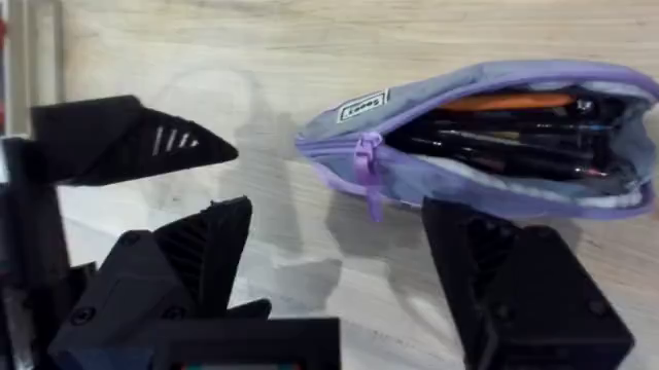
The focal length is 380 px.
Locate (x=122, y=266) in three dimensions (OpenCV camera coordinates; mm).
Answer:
(-72, 30, 127)

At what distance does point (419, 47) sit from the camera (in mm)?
305

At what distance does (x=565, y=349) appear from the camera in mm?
98

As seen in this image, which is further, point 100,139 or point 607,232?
point 607,232

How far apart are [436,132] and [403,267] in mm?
118

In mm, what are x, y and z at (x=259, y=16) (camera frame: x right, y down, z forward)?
(-72, -158, 365)

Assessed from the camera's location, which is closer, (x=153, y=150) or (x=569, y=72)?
(x=569, y=72)

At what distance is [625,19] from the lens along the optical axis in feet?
0.821

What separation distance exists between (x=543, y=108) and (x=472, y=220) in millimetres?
137

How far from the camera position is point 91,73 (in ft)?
1.518

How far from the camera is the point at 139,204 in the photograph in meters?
0.433

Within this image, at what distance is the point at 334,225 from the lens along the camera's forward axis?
1.103ft

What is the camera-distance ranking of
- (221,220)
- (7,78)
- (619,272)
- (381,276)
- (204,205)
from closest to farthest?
(221,220), (619,272), (381,276), (204,205), (7,78)

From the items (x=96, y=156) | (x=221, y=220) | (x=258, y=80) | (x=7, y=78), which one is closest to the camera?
(x=221, y=220)

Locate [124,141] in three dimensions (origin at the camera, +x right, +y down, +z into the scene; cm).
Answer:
(-11.5, -2.1, 20.6)

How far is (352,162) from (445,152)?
66 mm

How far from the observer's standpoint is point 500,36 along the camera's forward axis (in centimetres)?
28.0

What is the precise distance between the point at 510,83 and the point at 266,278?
27.4 centimetres

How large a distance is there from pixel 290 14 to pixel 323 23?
3.6 centimetres

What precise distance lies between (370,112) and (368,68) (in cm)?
10.1

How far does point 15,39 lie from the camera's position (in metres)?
0.460

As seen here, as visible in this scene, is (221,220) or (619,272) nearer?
(221,220)

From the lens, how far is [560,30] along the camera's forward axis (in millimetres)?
265
